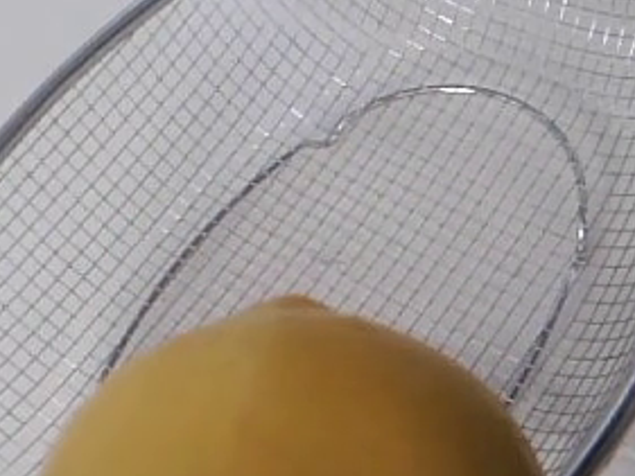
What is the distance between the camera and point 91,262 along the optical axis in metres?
0.384

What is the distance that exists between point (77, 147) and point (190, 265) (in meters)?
0.056

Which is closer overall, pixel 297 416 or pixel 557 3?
pixel 297 416

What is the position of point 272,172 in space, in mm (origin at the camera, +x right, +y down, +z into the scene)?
(-16, -23, 398)

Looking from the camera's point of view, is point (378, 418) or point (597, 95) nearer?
point (378, 418)

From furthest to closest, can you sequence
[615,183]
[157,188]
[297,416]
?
[157,188] → [615,183] → [297,416]

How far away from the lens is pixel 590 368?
0.313 meters

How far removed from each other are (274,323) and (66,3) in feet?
1.372

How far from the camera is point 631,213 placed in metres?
0.341

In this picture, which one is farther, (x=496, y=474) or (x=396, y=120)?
(x=396, y=120)

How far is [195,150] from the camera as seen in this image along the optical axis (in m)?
0.399

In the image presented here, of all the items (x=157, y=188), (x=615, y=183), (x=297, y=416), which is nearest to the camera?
(x=297, y=416)

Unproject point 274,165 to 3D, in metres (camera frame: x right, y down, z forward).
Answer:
(-0.015, -0.026, 0.399)

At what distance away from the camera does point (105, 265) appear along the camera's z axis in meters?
0.386

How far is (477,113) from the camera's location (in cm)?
38.9

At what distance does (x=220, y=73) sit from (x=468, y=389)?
0.300 metres

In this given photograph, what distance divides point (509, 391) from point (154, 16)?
0.559 ft

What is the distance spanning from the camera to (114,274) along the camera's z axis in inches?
15.20

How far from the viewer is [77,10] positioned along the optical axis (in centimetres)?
49.4

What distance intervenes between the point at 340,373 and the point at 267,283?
271 mm

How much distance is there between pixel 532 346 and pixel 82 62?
0.171 m

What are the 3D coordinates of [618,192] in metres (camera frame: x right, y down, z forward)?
(0.093, -0.014, 0.350)

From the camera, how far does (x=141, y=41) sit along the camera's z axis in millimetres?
378
